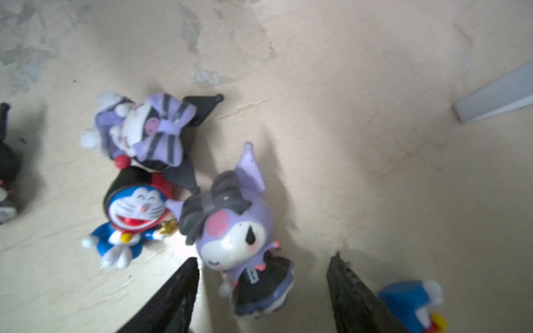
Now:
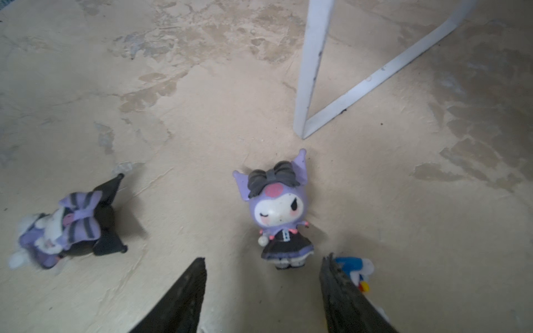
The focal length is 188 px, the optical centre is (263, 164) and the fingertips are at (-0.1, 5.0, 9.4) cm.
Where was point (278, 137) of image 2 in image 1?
[423, 106]
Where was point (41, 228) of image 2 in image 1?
[121, 117]
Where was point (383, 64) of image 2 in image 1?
out of view
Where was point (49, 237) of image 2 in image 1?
[127, 135]
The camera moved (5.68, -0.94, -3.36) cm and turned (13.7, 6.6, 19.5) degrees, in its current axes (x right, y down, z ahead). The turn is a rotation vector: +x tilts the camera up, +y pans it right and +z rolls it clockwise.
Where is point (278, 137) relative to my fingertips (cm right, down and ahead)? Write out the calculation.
In image 1: (423, 106)
Lens distortion: small
Corrected for the turn = (423, 106) rotated by (-13.7, -6.6, -19.5) degrees = (363, 115)
Parallax in x = 363 - 278 = 85 px
Pixels from centre = 363 - 263 = 100 px
Depth = (focal length · move right - pixels from centre · move ahead) / parallax = (188 · 5.68 - 100 · (-3.36)) / 85 = (1067.84 - (-336)) / 85 = 1403.84 / 85 = 16.5 cm
Right of the camera ≈ 1.3 cm
Down from the camera ≈ -2.2 cm
Offset = (right, down, depth) - fingertips = (1.3, -2.2, 16.5) - (-0.1, 5.0, 9.4) = (1.4, -7.2, 7.1) cm
Would closing now pinch that exact spot? no
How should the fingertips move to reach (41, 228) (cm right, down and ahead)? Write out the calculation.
In image 1: (121, 117)
Lens distortion: small
Corrected for the turn = (121, 117) rotated by (-13.7, -6.6, -19.5) degrees = (83, 218)
Parallax in x = 83 - 41 = 42 px
Pixels from centre = 83 - 263 = -180 px
Depth = (focal length · move right - pixels from centre · move ahead) / parallax = (188 · 5.68 - (-180) · (-3.36)) / 42 = (1067.84 - 604.8) / 42 = 463.04 / 42 = 11.0 cm
Right of the camera ≈ -13.0 cm
Down from the camera ≈ 3.6 cm
Offset = (right, down, depth) - fingertips = (-13.0, 3.6, 11.0) - (-0.1, 5.0, 9.4) = (-12.9, -1.4, 1.6) cm
Would closing now pinch that exact spot? no
